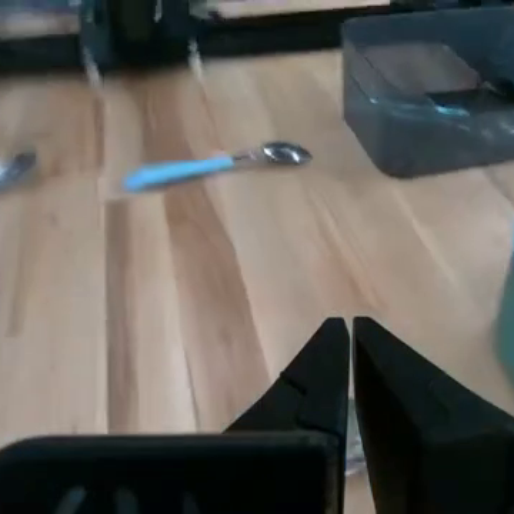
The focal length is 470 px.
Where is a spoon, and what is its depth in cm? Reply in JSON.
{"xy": [280, 154], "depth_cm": 40.1}
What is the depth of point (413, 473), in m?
0.061
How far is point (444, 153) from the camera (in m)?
0.382
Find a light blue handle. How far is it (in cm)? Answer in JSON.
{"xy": [153, 176], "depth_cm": 37.2}
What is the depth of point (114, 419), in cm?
24.3
